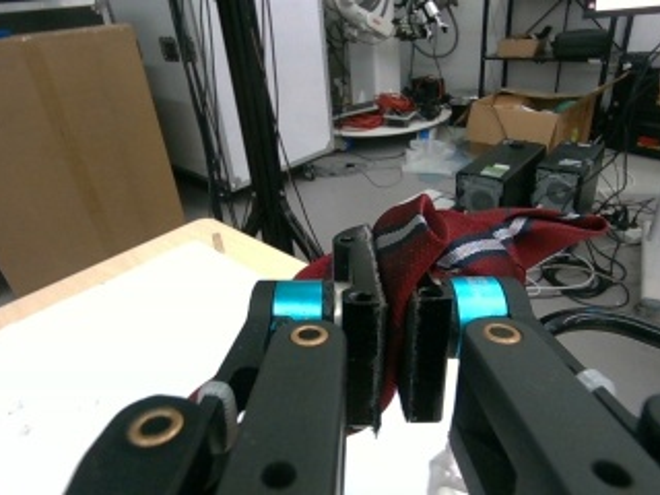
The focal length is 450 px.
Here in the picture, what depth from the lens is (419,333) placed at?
3.23 inches

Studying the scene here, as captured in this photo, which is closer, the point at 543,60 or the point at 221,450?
the point at 221,450

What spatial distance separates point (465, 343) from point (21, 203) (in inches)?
77.21

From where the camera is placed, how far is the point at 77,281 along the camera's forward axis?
588 mm

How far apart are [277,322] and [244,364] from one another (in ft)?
0.040

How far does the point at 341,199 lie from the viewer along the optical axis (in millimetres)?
2269

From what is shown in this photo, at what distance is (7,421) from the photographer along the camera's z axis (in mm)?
379

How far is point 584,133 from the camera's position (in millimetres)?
2387

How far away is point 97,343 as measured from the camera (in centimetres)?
45.6

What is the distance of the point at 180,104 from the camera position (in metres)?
2.185

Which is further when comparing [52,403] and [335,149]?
[335,149]

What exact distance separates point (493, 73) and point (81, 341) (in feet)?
10.628

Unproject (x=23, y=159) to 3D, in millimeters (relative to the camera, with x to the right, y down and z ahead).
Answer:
(-1098, -315, 1596)

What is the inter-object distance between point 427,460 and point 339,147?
8.625 ft

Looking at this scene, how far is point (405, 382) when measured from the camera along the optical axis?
8.8cm

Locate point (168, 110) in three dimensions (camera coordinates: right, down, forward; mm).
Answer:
(-828, -703, 2287)

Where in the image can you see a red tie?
(471,256)

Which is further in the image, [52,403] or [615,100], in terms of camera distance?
[615,100]
